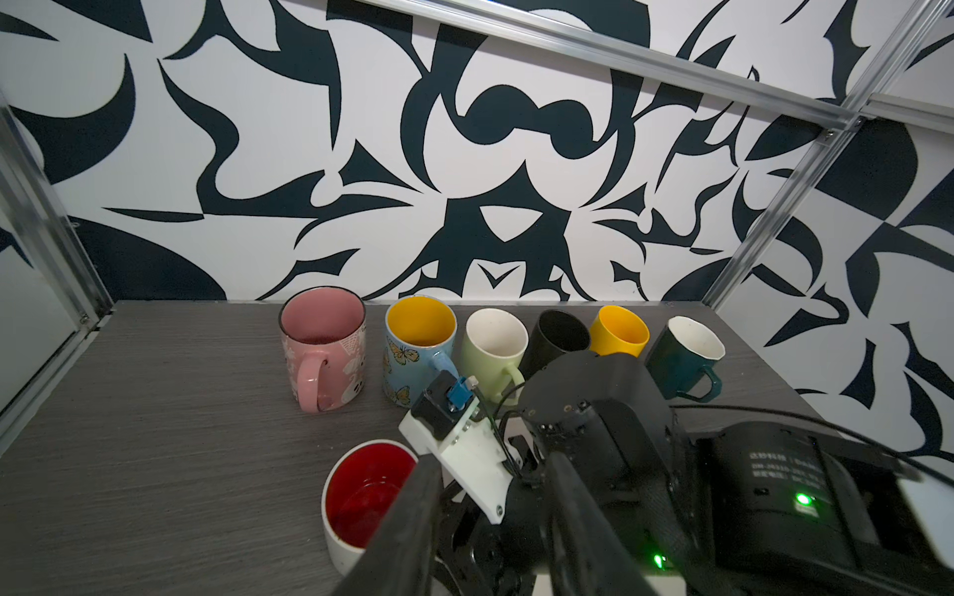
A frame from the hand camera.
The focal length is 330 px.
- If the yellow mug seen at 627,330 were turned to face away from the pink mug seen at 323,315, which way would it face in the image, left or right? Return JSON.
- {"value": "right"}
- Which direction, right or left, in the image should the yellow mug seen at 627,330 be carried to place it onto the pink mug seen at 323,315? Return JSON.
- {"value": "left"}
